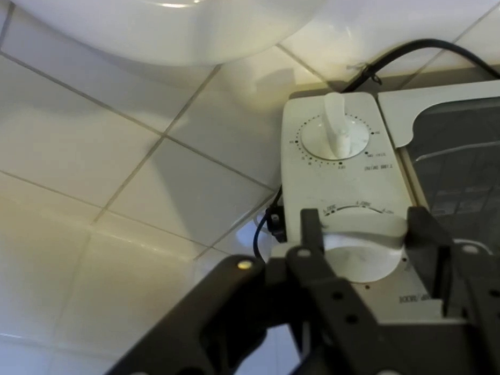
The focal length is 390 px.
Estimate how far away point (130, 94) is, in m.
0.275
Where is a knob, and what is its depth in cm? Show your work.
Position in the image: (335, 135)
Edge pixels: (318, 118), (364, 148)
Apparent size = √((364 − 318)² + (148 − 118)²) = 55 px
Actual size ≈ 3.1 cm
Depth = focal length × actual size ÷ apparent size = 390 × 3.1 ÷ 55 = 22.0 cm
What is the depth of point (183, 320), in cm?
9.5
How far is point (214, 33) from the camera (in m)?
0.227
